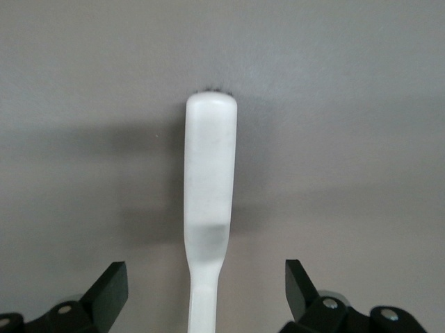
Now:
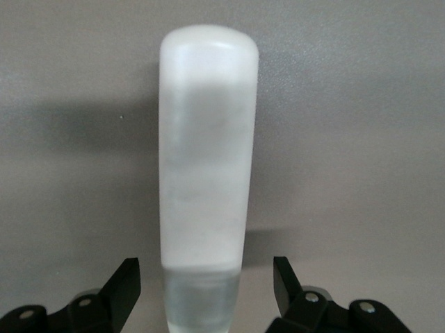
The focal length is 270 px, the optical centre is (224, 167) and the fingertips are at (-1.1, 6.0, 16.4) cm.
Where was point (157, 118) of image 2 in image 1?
[183, 137]
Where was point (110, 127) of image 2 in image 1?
[150, 142]
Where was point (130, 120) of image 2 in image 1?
[162, 137]
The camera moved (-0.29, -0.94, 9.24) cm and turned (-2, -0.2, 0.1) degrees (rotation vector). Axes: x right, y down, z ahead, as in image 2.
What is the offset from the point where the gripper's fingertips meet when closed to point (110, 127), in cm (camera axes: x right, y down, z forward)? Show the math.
Match in image 1: (150, 142)
Lens distortion: small
With the camera's turn undone = (150, 142) rotated by (2, 0.2, -0.1) degrees = (151, 133)
Parallax in x = 151 - 110 = 41 px
Pixels from centre = 151 - 224 = -73 px
Depth = (focal length * move right - pixels from centre * move ahead) / parallax = (270 * (-0.29) - (-73) * 9.24) / 41 = (-78.3 - (-674.52)) / 41 = 596.22 / 41 = 14.5 cm
Right of the camera = (x - centre x) * depth / focal length = (110 - 224) * 14.5 / 270 = -6.1 cm
Down from the camera = (y - centre y) * depth / focal length = (127 - 167) * 14.5 / 270 = -2.1 cm
Offset = (right, down, depth) - fingertips = (-6.1, -2.1, 14.5) - (-1.1, 6.0, 16.4) = (-5.0, -8.1, -1.9) cm
Between the fingers? no
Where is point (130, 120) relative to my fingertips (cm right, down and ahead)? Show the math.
Match in image 1: (162, 137)
Lens distortion: small
With the camera's turn undone = (162, 137) rotated by (2, 0.2, -0.1) degrees = (163, 128)
Parallax in x = 163 - 130 = 33 px
Pixels from centre = 163 - 224 = -61 px
Depth = (focal length * move right - pixels from centre * move ahead) / parallax = (270 * (-0.29) - (-61) * 9.24) / 33 = (-78.3 - (-563.64)) / 33 = 485.34 / 33 = 14.7 cm
Right of the camera = (x - centre x) * depth / focal length = (130 - 224) * 14.7 / 270 = -5.1 cm
Down from the camera = (y - centre y) * depth / focal length = (120 - 167) * 14.7 / 270 = -2.6 cm
Offset = (right, down, depth) - fingertips = (-5.1, -2.6, 14.7) - (-1.1, 6.0, 16.4) = (-4.0, -8.6, -1.7) cm
Between the fingers? no
